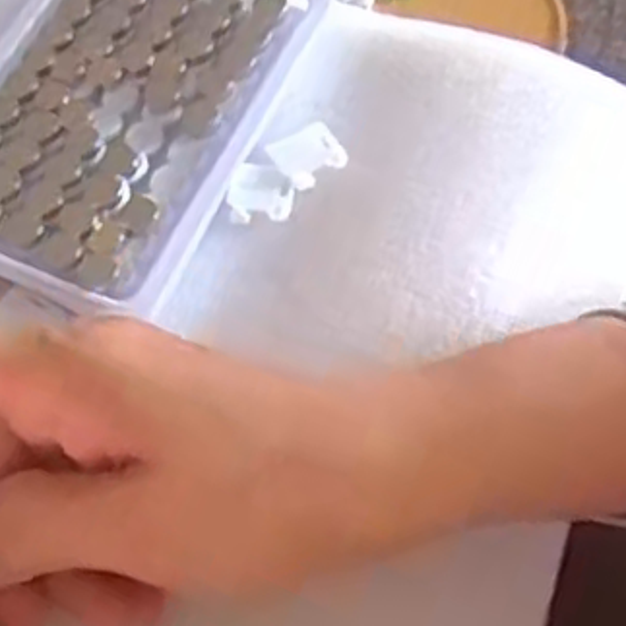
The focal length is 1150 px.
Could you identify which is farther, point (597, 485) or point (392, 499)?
point (597, 485)

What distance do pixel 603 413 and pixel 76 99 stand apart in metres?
0.187

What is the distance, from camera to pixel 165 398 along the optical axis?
250 millimetres

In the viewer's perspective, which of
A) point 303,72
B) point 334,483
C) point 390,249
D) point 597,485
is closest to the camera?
point 334,483

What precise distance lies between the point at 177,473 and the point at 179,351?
3.3cm

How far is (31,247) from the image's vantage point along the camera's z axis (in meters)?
0.335

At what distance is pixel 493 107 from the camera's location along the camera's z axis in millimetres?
365

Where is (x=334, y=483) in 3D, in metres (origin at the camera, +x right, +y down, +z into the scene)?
(0.004, 0.036, 0.249)

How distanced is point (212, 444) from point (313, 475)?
2.3 cm

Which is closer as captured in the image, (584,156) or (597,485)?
(597,485)

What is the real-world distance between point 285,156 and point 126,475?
0.478ft

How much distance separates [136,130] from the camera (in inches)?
13.92

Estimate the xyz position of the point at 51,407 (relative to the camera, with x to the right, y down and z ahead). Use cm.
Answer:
(-5.8, 2.1, 25.0)

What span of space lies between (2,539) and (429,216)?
16.1cm

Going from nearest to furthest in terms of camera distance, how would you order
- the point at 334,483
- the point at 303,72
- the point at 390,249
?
the point at 334,483 → the point at 390,249 → the point at 303,72

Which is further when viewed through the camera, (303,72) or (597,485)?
(303,72)

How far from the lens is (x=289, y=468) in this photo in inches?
9.73

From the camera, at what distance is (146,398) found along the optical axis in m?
0.249

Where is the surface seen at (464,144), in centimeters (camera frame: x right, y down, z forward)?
(4.6, -5.2, 35.9)

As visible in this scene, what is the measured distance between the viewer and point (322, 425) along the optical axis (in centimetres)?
25.5

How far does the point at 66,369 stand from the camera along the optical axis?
249 millimetres

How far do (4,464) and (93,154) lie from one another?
118mm

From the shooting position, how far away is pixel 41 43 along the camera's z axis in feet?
1.208
